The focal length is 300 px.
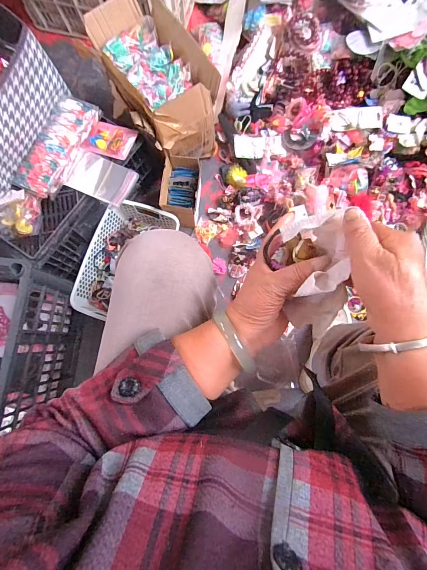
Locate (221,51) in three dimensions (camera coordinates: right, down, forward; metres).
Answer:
(0.025, -0.711, 0.912)

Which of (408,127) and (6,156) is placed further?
(408,127)

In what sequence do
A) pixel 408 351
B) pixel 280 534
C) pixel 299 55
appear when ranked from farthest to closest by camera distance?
pixel 299 55 → pixel 408 351 → pixel 280 534

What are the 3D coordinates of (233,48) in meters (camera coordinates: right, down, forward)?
(0.060, -0.712, 0.901)

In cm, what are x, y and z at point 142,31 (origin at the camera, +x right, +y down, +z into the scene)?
(-17.0, -60.5, 71.9)

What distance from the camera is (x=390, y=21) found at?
79.5 cm

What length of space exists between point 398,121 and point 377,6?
318mm

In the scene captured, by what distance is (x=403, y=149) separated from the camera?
867 millimetres

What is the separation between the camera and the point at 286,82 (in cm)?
85.4

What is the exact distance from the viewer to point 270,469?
226 mm

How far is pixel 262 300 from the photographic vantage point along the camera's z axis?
29.2 centimetres

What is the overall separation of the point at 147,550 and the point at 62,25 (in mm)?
1348

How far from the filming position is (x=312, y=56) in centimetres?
81.6

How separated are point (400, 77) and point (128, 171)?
2.592 ft

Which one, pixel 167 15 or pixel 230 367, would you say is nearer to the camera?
pixel 230 367

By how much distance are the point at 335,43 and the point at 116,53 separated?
59.9cm

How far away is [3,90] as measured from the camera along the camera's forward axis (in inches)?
20.86

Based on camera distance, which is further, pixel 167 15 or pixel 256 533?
pixel 167 15

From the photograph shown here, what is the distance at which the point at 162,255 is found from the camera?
0.343 metres

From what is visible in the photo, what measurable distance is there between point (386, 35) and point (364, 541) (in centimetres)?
108.7

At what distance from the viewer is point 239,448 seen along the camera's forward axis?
0.244m

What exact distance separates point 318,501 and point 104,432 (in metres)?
0.179

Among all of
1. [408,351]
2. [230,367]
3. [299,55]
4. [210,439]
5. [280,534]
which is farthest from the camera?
[299,55]
